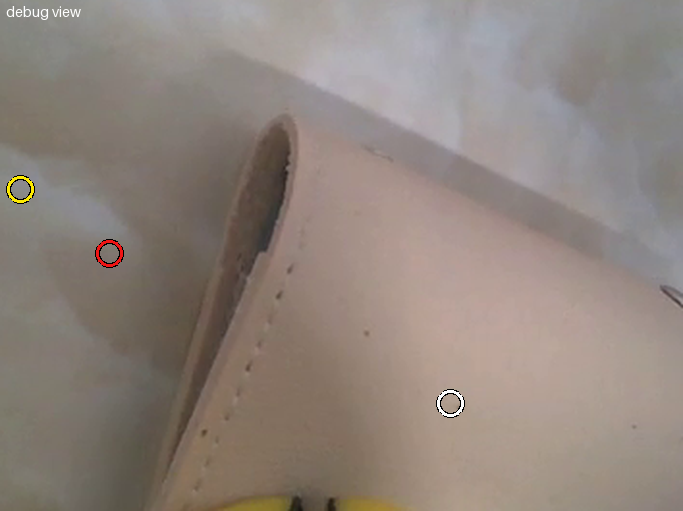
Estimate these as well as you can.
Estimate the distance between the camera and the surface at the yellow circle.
roughly 83 millimeters
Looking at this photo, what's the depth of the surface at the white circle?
roughly 100 millimeters
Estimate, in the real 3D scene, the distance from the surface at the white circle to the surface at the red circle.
roughly 48 millimeters
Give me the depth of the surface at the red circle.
roughly 90 millimeters
